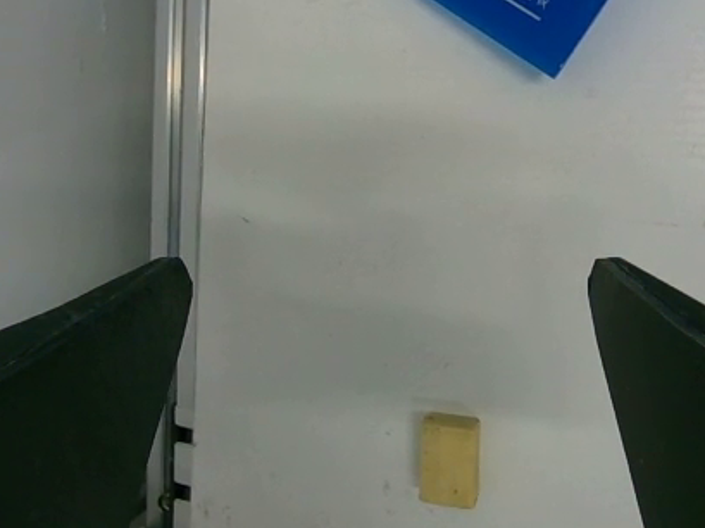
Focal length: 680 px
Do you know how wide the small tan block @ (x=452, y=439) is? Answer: Somewhere near 2.2cm.
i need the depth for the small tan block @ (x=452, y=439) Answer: Roughly 25.6cm from the viewpoint.
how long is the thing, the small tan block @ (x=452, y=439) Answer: About 3.4cm, I think.
